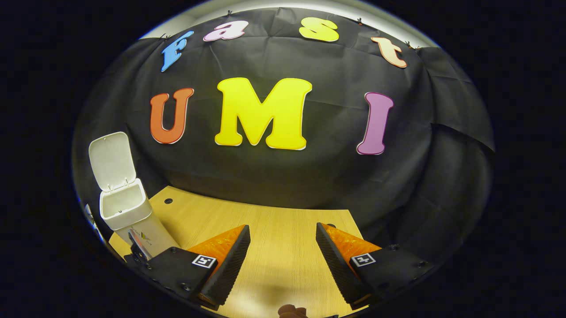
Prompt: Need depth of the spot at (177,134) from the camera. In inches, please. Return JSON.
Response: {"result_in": 20.6}

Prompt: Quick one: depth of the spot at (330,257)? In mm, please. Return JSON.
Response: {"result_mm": 91}

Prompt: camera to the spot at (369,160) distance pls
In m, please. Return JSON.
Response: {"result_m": 0.540}

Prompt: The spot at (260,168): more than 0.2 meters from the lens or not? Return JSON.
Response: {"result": true}

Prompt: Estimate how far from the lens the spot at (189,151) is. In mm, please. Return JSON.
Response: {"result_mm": 554}

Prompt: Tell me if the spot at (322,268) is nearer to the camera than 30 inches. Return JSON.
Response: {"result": true}

